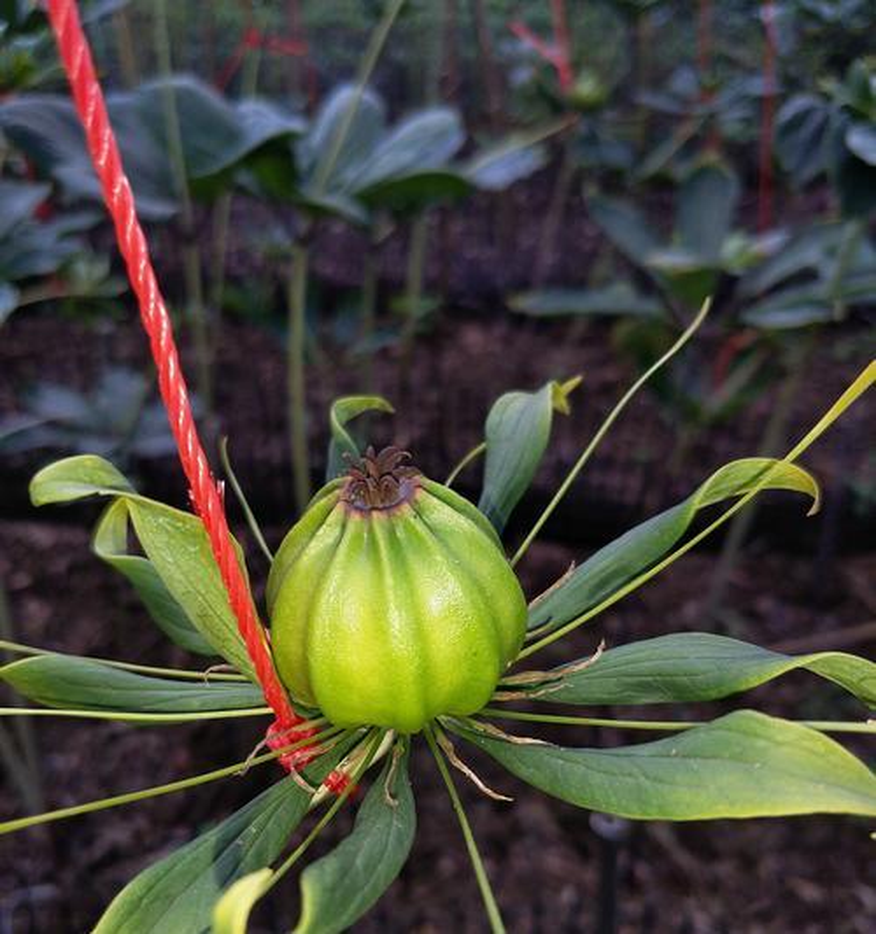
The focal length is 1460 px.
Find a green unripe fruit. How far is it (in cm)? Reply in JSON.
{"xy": [391, 600], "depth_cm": 18.1}
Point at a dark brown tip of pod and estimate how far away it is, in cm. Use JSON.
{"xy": [381, 481], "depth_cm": 18.6}
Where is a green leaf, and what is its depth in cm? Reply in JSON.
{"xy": [659, 538], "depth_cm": 20.4}
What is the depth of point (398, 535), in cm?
18.3
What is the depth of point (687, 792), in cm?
16.7
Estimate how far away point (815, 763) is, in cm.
16.2
